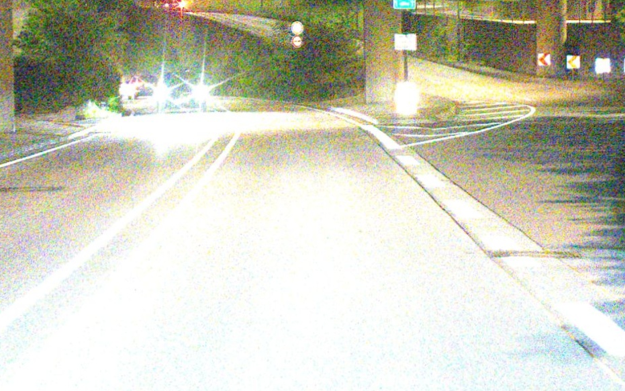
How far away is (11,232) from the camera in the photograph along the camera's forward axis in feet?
74.2

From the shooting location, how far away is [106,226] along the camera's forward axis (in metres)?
23.7

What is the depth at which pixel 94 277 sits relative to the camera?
17809 millimetres

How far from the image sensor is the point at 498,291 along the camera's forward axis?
1678 cm

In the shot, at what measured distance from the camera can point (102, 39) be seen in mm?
72178

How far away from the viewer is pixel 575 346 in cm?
1339

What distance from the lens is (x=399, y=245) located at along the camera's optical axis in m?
21.1

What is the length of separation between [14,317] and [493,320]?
3.07m

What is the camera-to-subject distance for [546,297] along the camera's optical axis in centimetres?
1634

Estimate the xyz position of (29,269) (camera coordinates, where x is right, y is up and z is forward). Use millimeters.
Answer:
(-2249, -580, 18380)

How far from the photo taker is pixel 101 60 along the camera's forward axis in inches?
2847

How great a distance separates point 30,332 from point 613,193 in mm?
16315

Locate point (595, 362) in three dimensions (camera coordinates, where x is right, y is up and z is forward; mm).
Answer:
(1548, -906, 12576)

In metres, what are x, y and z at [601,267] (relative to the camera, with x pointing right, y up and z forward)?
(2.36, -0.59, 18.83)
